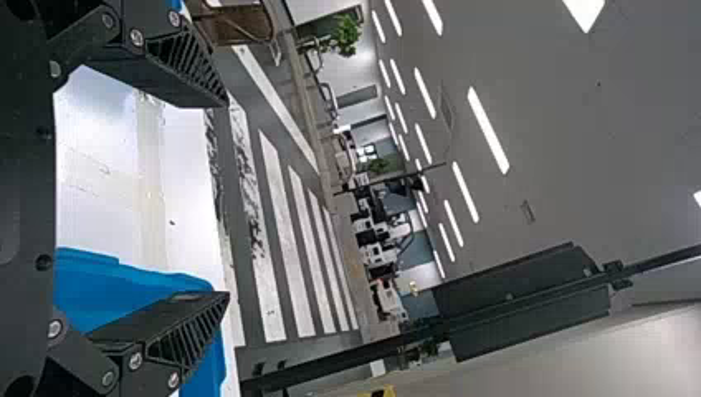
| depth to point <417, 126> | 707 centimeters. |
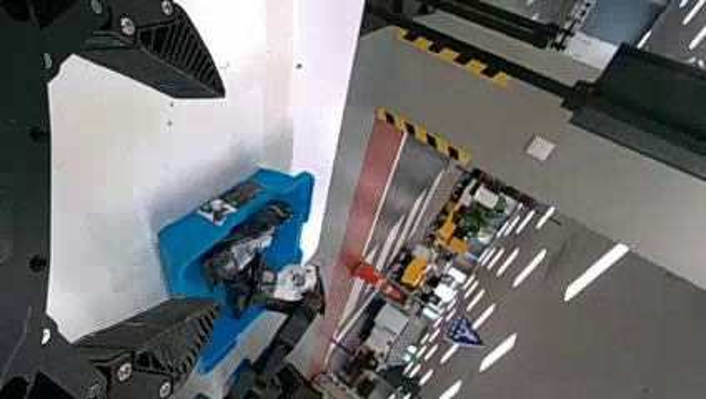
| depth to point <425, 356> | 793 centimeters. |
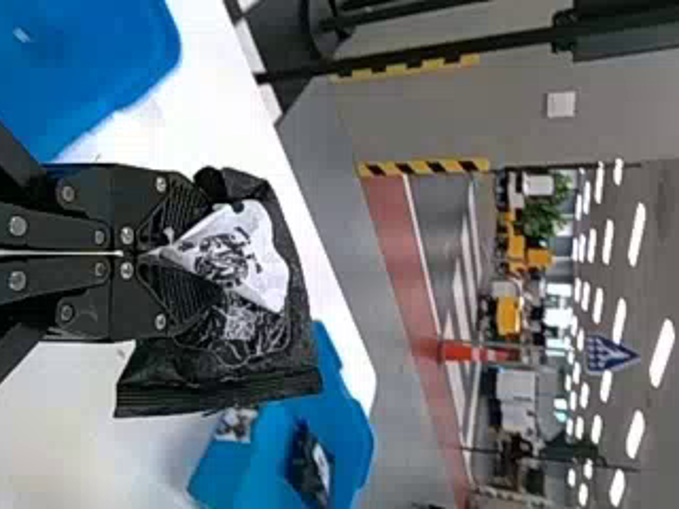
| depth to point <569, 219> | 908 centimeters. |
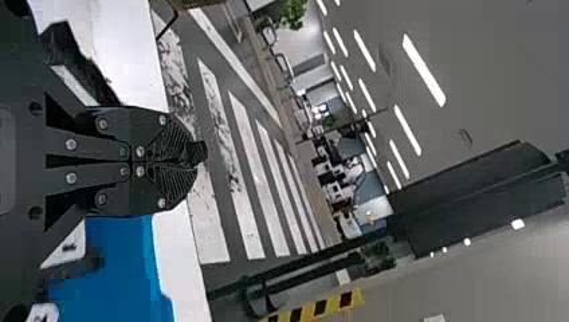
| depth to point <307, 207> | 626 centimeters. |
